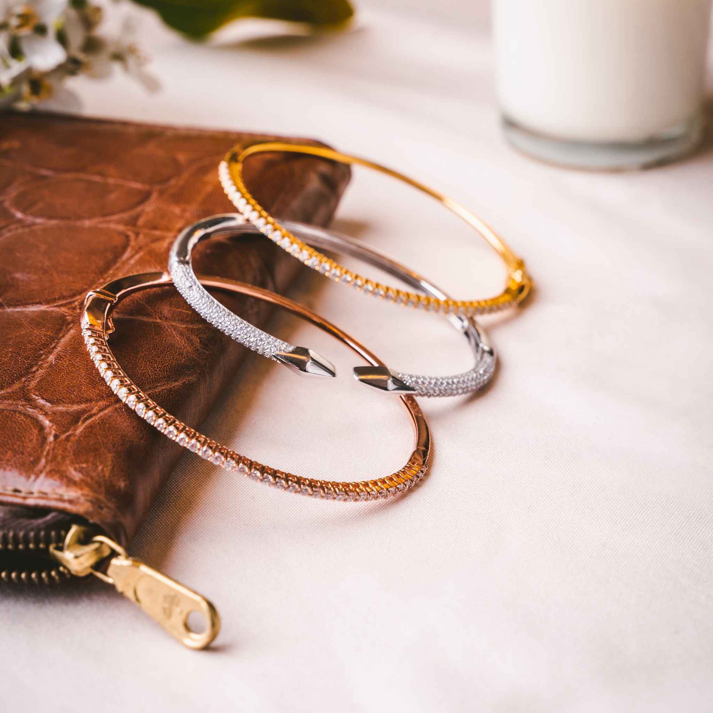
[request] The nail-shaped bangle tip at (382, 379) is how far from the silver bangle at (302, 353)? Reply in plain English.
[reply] Looks like 0.6in.
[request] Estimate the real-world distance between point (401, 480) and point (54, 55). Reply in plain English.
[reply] About 5.7in.
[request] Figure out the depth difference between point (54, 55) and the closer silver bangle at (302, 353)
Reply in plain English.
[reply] Roughly 3.0in.
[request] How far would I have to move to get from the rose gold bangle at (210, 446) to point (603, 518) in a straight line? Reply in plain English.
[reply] Just about 2.6in.
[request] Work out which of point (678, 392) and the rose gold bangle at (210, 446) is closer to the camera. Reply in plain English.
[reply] The closer one is the rose gold bangle at (210, 446).
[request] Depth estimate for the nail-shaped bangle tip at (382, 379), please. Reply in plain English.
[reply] Close to 8.2in.
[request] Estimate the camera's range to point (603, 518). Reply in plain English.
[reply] It's 7.9in away.
